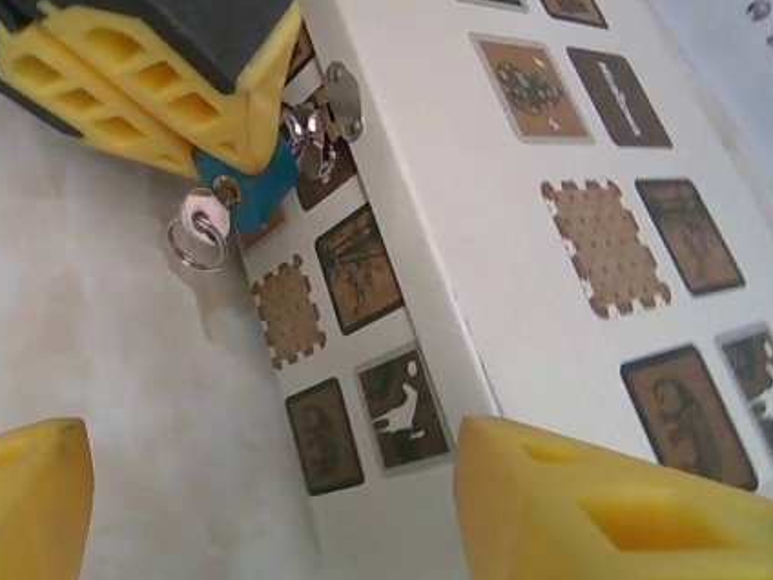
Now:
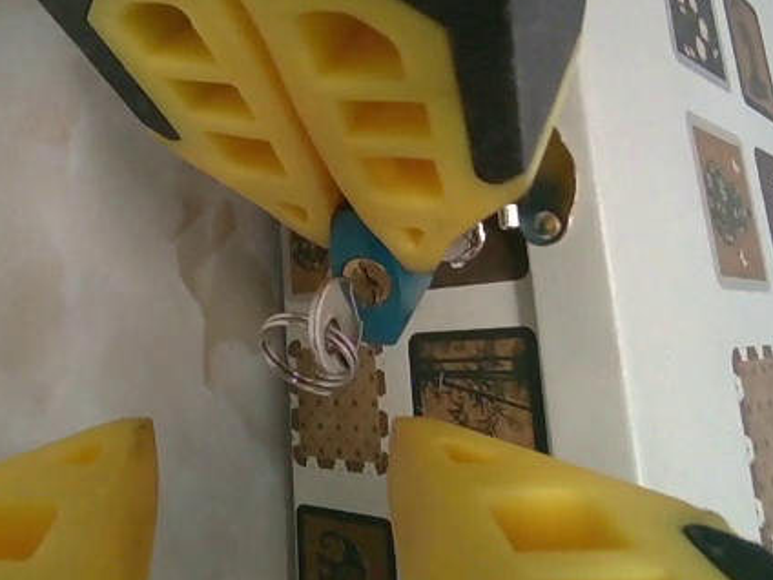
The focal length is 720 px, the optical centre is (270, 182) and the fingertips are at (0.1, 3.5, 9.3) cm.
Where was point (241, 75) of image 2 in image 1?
[82, 80]
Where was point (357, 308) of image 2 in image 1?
[225, 208]
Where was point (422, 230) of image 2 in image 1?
[230, 141]
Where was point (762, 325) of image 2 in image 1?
[584, 167]
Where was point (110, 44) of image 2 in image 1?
[16, 87]
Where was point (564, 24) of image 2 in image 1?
out of view
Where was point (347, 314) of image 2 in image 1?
[217, 212]
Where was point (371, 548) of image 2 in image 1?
[331, 404]
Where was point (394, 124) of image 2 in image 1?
[166, 78]
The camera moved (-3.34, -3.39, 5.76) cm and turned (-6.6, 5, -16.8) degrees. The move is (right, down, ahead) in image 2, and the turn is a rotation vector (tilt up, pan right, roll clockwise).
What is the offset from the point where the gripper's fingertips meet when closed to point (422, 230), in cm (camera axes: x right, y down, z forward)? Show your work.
Same point in image 1: (230, 141)
Lens distortion: small
Corrected for the turn = (230, 141) rotated by (6.6, -5, 16.8) degrees = (193, 38)
Shift in x = 193 − 422 = -229 px
Pixels from centre = 193 − 270 = -77 px
Depth = (focal length × move right − pixels from centre × move ahead) ÷ shift = (720 × (-3.34) − (-77) × 5.76) ÷ (-229) = (-2404.8 − (-443.52)) ÷ (-229) = -1961.28 ÷ (-229) = 8.6 cm
Right of the camera = (x − centre x) × depth ÷ focal length = (422 − 270) × 8.6 ÷ 720 = 1.8 cm
Down from the camera = (y − centre y) × depth ÷ focal length = (230 − 182) × 8.6 ÷ 720 = 0.6 cm
From the fingertips = (right, down, depth) − fingertips = (1.8, 0.6, 8.6) − (0.1, 3.5, 9.3) = (1.7, -2.9, -0.7) cm
Between the fingers? no
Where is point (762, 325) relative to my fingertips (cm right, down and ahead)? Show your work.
Same point in image 1: (584, 167)
Lens distortion: small
Corrected for the turn = (584, 167) rotated by (6.6, -5, 16.8) degrees = (516, 167)
Shift in x = 516 − 762 = -246 px
Pixels from centre = 516 − 270 = 246 px
Depth = (focal length × move right − pixels from centre × move ahead) ÷ shift = (720 × (-3.34) − 246 × 5.76) ÷ (-246) = (-2404.8 − 1416.96) ÷ (-246) = -3821.76 ÷ (-246) = 15.5 cm
Right of the camera ≈ 10.8 cm
Down from the camera ≈ 3.1 cm
From the fingertips = (right, down, depth) − fingertips = (10.8, 3.1, 15.5) − (0.1, 3.5, 9.3) = (10.7, -0.4, 6.2) cm
Between the fingers? no
